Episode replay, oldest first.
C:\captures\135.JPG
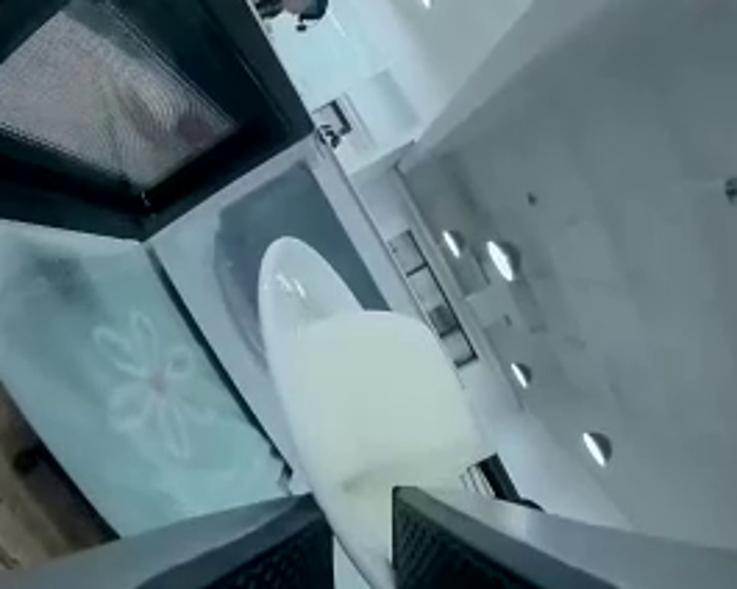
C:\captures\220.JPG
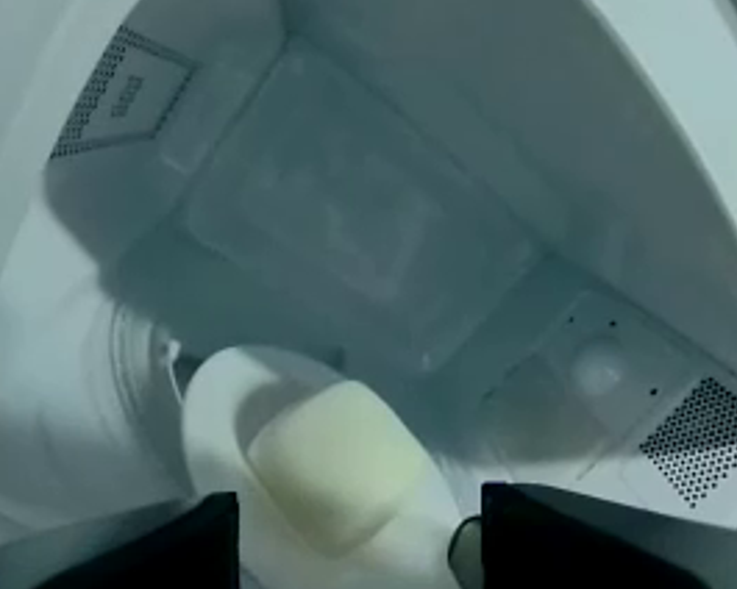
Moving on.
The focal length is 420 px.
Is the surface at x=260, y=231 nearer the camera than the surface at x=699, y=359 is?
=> no
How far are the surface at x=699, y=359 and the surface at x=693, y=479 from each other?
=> about 66 mm
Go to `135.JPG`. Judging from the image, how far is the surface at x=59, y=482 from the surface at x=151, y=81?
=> about 1099 mm
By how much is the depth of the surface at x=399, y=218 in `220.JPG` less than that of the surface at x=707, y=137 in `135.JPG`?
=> 1597 mm
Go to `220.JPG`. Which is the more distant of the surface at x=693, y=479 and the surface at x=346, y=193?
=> the surface at x=346, y=193
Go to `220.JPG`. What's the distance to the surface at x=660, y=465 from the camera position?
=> about 192 mm
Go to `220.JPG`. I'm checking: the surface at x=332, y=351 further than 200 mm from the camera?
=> yes
